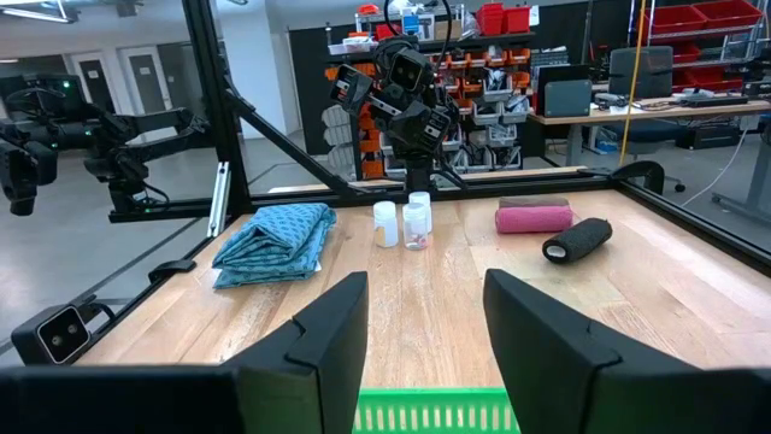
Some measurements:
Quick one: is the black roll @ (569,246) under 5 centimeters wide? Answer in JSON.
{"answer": true}
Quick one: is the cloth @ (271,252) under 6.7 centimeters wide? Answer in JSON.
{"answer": false}
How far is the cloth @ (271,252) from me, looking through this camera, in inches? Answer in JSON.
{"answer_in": 19.7}
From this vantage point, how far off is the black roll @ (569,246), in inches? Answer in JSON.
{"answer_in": 18.3}
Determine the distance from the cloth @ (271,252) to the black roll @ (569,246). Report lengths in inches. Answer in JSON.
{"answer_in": 14.5}
